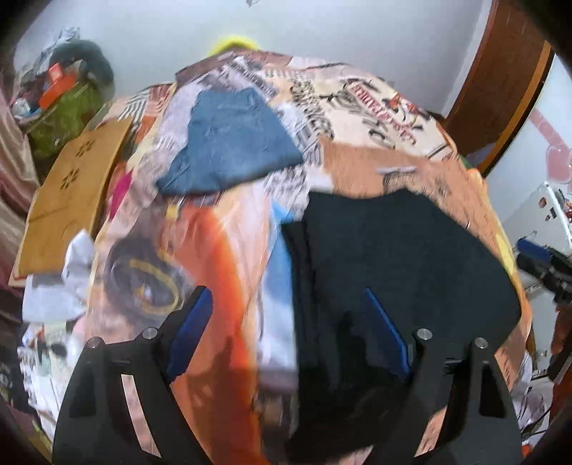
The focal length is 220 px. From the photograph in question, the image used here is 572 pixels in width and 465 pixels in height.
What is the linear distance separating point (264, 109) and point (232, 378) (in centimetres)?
50.0

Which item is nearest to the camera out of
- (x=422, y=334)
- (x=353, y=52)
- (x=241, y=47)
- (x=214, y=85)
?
(x=422, y=334)

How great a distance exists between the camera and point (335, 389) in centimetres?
13.9

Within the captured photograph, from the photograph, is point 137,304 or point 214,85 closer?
point 137,304

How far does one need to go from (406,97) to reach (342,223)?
7.049 ft

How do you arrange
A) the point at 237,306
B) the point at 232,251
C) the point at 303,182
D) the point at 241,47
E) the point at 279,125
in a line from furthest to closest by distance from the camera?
the point at 241,47
the point at 279,125
the point at 303,182
the point at 232,251
the point at 237,306

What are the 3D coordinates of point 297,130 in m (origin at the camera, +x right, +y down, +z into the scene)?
(0.022, -0.203, 0.413)

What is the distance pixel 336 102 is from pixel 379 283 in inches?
20.28

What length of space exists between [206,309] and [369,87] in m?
0.691

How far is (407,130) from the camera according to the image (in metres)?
0.468

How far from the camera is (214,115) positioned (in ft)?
1.384

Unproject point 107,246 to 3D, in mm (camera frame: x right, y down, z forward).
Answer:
(-238, 21, 218)

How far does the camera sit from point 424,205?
24.8cm

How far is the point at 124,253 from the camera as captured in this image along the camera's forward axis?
23.4cm

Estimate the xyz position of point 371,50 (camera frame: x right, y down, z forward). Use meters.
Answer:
(0.645, -1.377, 1.161)

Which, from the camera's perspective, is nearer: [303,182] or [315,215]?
[315,215]

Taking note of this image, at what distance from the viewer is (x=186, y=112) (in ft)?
1.487

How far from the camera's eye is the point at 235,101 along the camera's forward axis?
0.451m

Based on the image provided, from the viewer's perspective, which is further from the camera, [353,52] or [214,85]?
[353,52]

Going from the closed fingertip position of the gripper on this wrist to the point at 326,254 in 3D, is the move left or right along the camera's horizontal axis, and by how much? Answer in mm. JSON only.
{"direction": "right", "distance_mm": 38}

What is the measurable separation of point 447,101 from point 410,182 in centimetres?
236.6

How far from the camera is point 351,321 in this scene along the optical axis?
16.8 cm

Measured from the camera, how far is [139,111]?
2.029 ft

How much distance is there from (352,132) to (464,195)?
303 mm

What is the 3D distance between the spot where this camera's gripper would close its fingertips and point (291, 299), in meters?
0.077

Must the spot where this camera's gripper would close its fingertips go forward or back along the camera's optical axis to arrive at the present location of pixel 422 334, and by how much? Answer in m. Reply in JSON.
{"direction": "back", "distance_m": 0.065}

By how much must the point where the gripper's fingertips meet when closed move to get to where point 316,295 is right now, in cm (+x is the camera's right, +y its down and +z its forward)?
(2.7, 2.3, 6.1)
